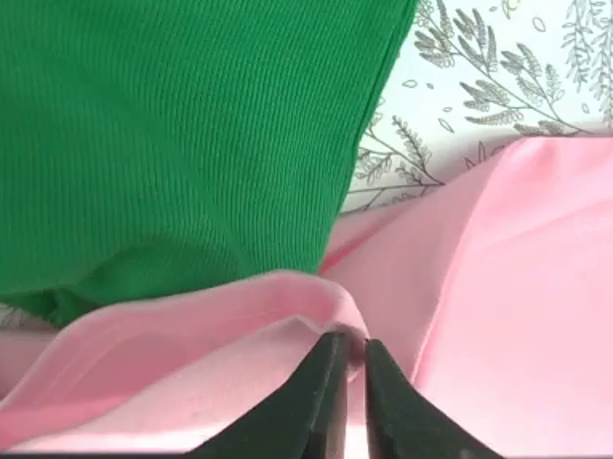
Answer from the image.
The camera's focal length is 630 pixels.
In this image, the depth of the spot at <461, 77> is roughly 24.5 cm.
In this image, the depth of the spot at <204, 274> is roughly 19.0 cm.
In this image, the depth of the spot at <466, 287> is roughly 27.6 cm.
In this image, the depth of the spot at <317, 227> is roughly 21.5 cm.
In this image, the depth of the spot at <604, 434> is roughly 35.3 cm.
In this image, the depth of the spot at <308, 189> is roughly 21.2 cm.
